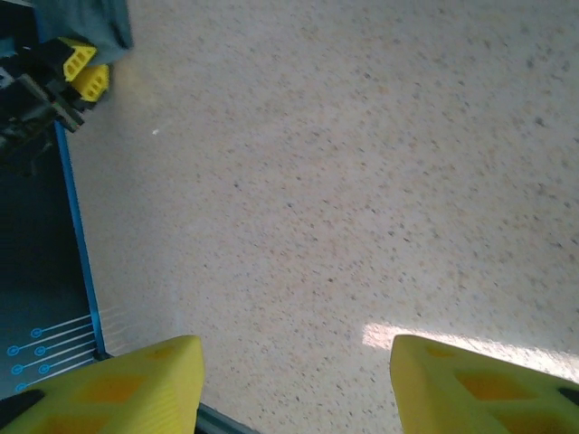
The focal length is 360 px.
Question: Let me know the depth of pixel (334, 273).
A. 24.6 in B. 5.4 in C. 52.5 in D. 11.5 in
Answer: D

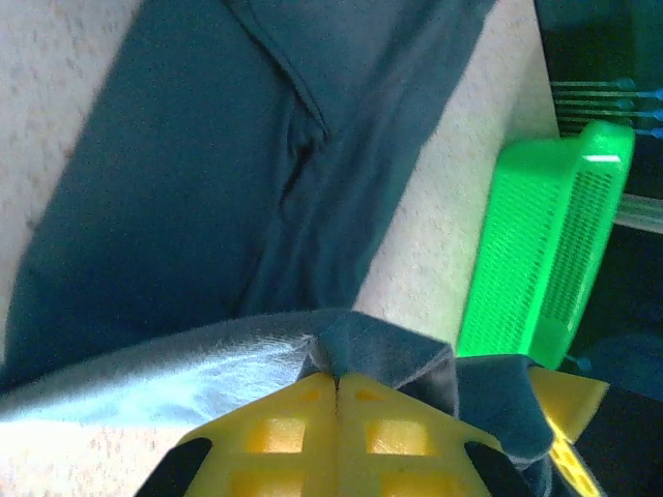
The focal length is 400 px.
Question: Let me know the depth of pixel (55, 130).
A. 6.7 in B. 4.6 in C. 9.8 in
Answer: A

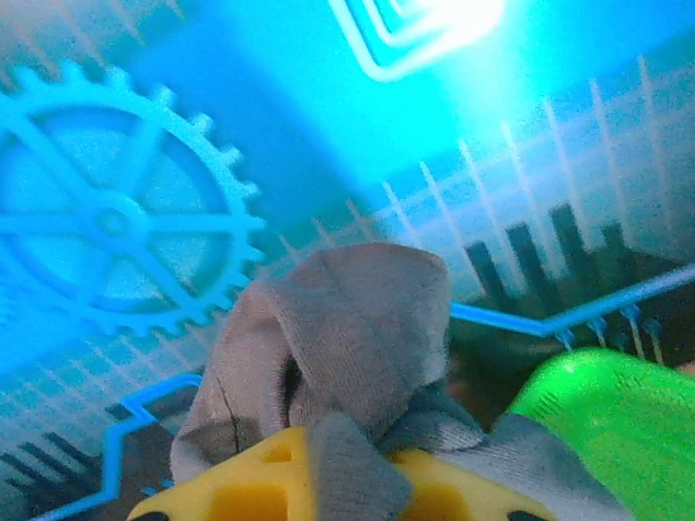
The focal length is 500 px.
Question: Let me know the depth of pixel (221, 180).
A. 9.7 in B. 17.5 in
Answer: B

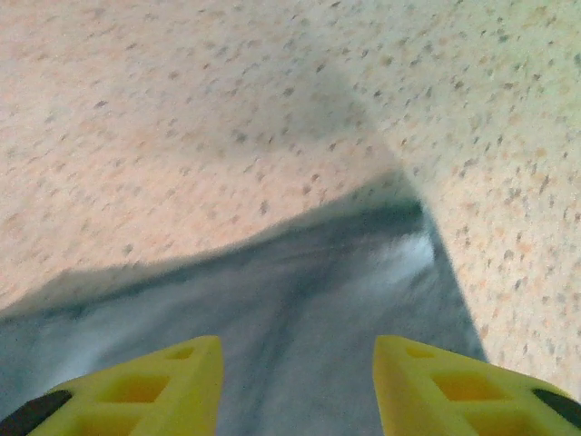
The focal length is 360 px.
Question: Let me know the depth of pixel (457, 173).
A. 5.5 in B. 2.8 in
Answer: A

